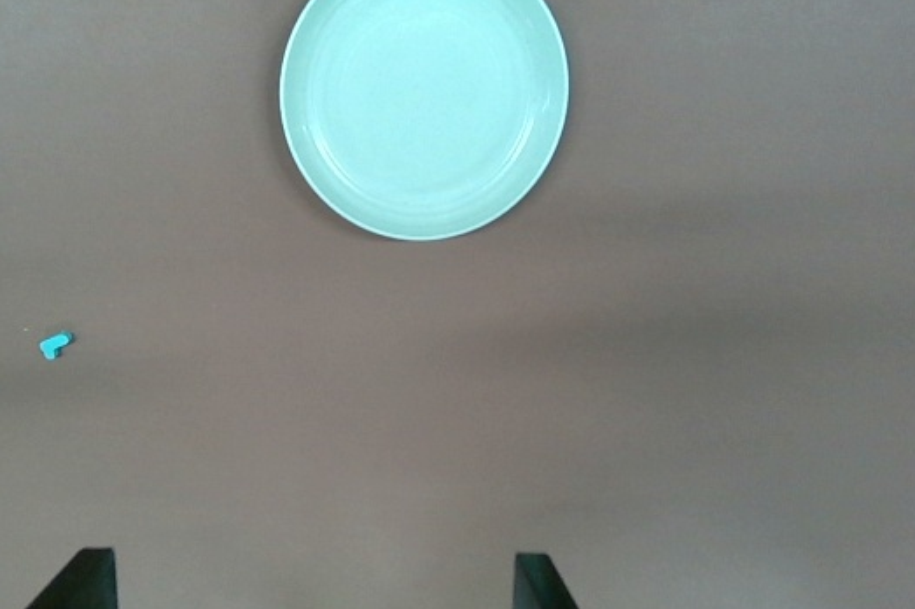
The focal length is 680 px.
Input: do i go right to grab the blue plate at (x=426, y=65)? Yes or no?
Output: yes
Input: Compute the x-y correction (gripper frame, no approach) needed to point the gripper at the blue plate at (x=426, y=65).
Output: 56 mm right, 202 mm up
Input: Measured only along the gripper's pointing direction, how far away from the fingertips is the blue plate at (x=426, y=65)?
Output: ~337 mm
